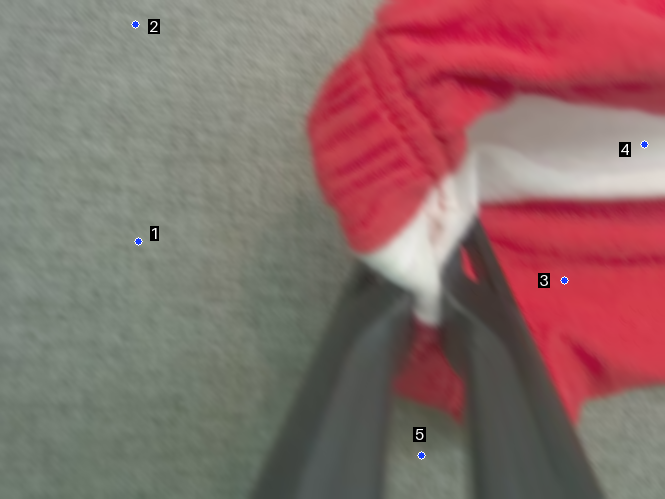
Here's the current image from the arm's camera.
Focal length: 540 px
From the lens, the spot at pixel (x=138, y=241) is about 11.4 cm away.
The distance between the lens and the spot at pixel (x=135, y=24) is 12.4 cm.
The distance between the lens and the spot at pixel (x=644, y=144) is 11.2 cm.
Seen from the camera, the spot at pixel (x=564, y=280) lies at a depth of 12.6 cm.
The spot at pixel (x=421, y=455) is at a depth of 12.0 cm.
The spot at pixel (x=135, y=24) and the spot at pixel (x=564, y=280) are 11.9 cm apart.
